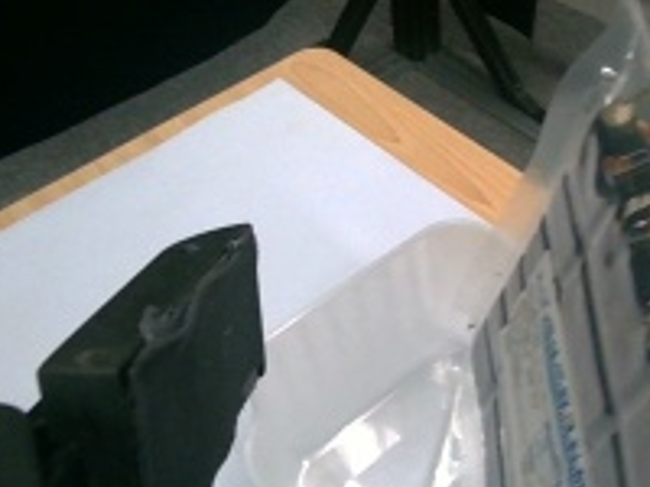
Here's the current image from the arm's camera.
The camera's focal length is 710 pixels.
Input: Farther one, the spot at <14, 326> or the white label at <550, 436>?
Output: the spot at <14, 326>
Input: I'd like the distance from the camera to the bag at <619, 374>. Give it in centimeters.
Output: 17.7 cm
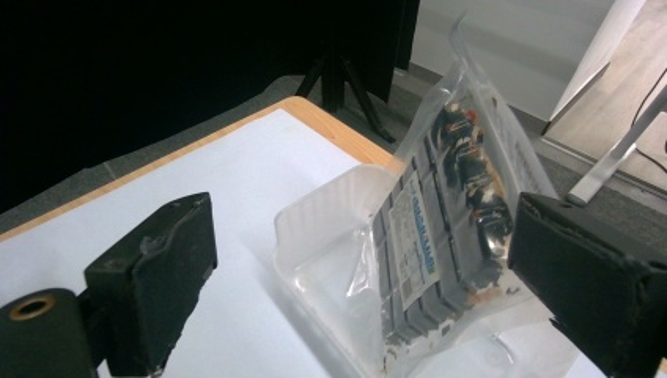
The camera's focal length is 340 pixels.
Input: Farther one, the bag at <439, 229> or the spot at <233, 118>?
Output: the spot at <233, 118>
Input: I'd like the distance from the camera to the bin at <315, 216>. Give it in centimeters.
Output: 35.4 cm
